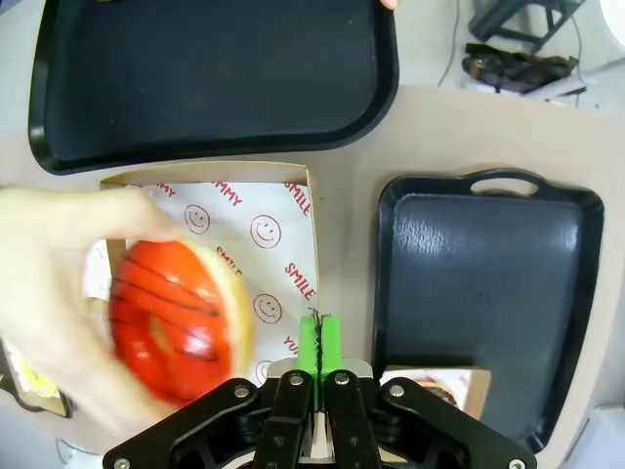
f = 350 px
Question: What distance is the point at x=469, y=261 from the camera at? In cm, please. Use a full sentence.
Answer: Relative to the camera, the point at x=469, y=261 sits at a depth of 37.5 centimeters.

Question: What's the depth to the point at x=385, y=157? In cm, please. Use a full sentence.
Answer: In this image, the depth of the point at x=385, y=157 is roughly 37.0 centimeters.

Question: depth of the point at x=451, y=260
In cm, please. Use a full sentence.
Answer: As far as I can tell, the point at x=451, y=260 is 37.6 centimeters from the camera.

